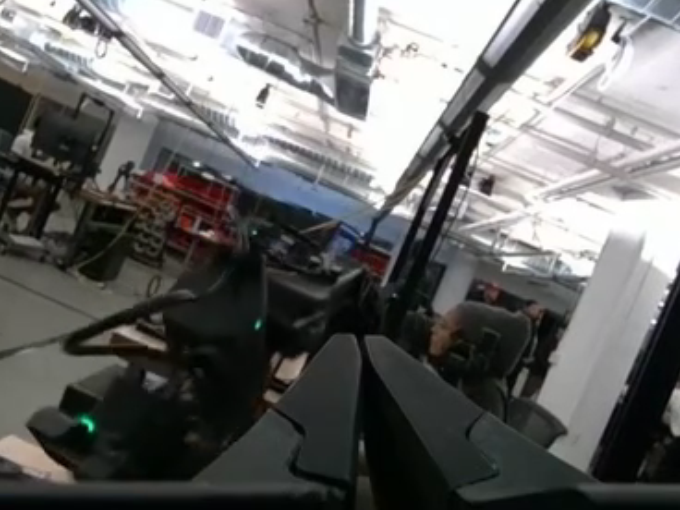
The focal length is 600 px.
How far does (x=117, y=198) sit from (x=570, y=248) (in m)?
4.43

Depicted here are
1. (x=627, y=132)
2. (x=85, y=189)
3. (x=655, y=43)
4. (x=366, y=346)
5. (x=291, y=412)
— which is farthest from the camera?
(x=85, y=189)

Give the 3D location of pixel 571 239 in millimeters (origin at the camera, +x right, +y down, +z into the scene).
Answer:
(2157, -145, 5683)

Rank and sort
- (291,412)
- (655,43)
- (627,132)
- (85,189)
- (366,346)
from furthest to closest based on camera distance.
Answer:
(85,189), (627,132), (655,43), (366,346), (291,412)

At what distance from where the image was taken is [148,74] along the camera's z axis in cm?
588.7

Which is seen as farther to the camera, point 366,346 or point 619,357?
point 619,357

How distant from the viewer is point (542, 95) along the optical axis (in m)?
4.54

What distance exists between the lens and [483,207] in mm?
5899

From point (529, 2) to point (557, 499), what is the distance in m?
2.51

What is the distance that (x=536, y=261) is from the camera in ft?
18.98

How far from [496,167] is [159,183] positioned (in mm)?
3331

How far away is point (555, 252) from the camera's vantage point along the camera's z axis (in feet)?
18.64

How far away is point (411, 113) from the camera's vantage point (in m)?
5.74

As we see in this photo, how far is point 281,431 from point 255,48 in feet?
19.43

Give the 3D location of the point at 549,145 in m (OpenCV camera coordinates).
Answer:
(1.866, -0.981, 5.438)

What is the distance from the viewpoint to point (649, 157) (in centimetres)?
458.5

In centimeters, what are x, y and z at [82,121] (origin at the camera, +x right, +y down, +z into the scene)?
(-255.5, -132.5, 581.7)

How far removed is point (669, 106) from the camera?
13.629ft

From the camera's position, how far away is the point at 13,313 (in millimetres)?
4298

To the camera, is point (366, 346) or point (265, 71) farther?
point (265, 71)

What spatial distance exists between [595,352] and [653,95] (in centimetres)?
195.4

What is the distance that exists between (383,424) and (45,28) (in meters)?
6.68

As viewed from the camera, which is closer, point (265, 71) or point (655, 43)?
point (655, 43)
